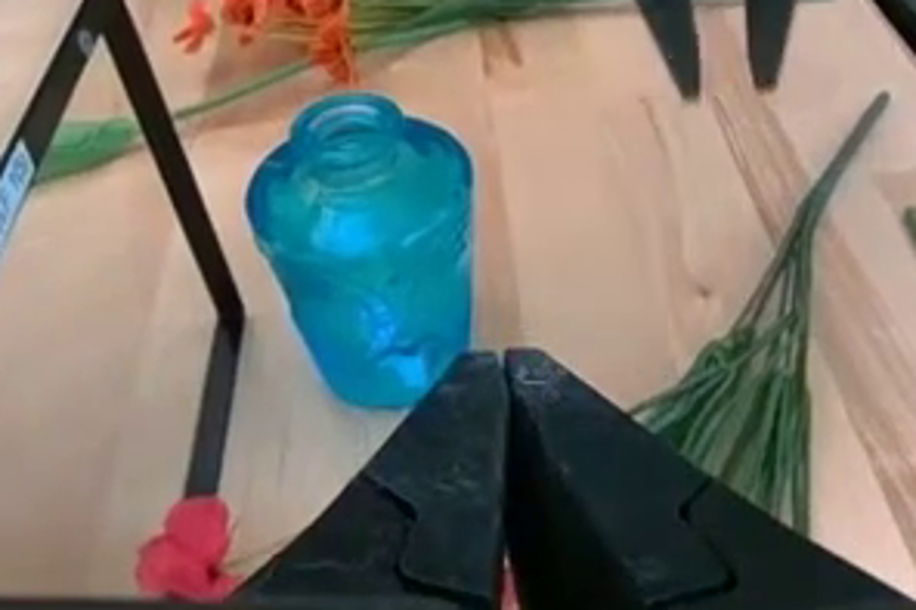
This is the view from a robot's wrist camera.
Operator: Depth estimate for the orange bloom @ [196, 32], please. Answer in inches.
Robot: Approx. 20.4 in.
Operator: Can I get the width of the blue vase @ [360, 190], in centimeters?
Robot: Approx. 6.3 cm.
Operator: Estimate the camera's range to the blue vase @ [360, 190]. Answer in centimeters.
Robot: Approx. 29.5 cm.
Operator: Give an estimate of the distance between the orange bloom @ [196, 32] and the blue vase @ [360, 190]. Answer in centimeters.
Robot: Approx. 25.5 cm.
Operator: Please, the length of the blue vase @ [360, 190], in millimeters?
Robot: Approx. 104 mm.
